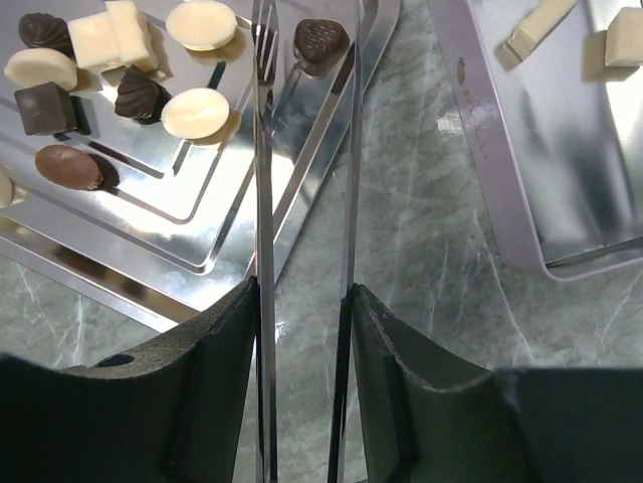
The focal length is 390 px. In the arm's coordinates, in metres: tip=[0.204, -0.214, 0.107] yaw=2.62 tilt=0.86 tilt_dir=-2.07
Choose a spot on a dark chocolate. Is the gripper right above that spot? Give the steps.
Dark chocolate: pixel (319, 42)
Spot straight below the gripper: (314, 269)
Offset right in the image ≈ 0.002 m
Offset up in the image ≈ 0.129 m
Image right, in the arm's axes = (cos(yaw), sin(yaw)) = (cos(2.62), sin(2.62)) = (-0.867, 0.498)
Image up, in the arm's axes = (-sin(yaw), cos(yaw)) = (-0.498, -0.867)
Move = offset right × image right + offset up × image up = 0.002 × (-0.867, 0.498) + 0.129 × (-0.498, -0.867) = (-0.066, -0.111) m
Goal = tip + move = (0.204, -0.214) + (-0.066, -0.111) = (0.138, -0.325) m
Length of the move = √((-0.066)² + (-0.111)²) = 0.129 m
Lined up (within 0.02 m)? 0.129 ≥ 0.02, so no
